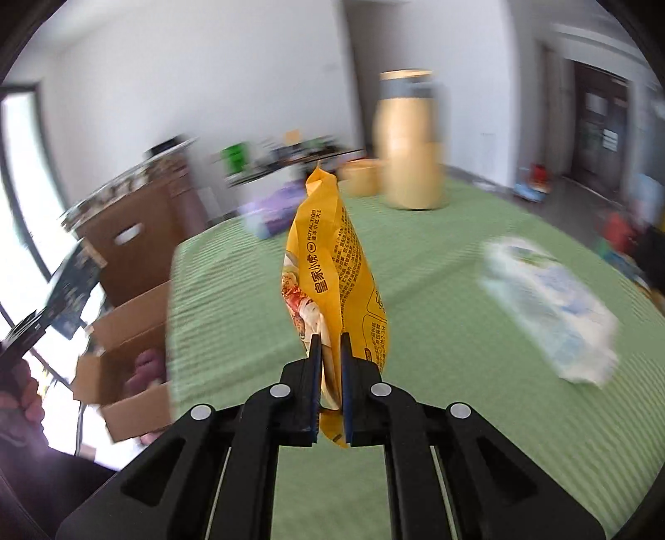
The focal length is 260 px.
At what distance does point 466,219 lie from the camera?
0.48 m

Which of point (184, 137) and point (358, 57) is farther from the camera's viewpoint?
point (358, 57)

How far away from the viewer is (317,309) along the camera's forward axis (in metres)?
0.12

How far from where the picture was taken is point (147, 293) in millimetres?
466

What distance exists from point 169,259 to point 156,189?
221mm

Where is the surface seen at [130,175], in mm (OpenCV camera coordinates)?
(-1562, -769, 1431)

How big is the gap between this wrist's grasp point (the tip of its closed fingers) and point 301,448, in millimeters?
154

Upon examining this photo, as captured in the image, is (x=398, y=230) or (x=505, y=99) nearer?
(x=398, y=230)

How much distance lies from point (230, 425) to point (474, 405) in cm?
24.3

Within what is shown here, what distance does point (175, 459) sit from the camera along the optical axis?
4.6 centimetres

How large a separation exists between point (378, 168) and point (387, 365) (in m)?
0.50

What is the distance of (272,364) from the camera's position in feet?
0.94

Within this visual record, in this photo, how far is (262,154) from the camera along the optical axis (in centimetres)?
229.8

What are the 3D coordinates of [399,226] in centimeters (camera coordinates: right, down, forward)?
(13.7, -9.4, 48.8)

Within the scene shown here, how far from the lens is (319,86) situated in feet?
6.96

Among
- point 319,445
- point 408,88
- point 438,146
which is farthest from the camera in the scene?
point 438,146

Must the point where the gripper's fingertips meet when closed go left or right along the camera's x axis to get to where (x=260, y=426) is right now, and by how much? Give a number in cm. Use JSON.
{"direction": "left", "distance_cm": 2.0}

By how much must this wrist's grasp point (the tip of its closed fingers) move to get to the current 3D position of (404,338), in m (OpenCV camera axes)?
(0.087, 0.040, 0.161)

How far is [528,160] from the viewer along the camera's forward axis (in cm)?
205.5

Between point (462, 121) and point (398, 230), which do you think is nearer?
point (398, 230)

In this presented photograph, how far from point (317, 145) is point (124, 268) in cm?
197.5

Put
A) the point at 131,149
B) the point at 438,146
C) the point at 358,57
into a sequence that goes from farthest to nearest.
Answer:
1. the point at 358,57
2. the point at 131,149
3. the point at 438,146

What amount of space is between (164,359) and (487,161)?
10.369 ft

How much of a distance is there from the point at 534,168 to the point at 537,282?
3.07 metres

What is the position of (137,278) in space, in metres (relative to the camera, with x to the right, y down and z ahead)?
(-0.613, 0.013, 0.645)

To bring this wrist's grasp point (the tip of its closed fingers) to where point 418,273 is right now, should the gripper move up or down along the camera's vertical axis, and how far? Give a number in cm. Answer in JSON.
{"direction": "up", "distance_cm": 3.8}

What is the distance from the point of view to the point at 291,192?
0.53 meters
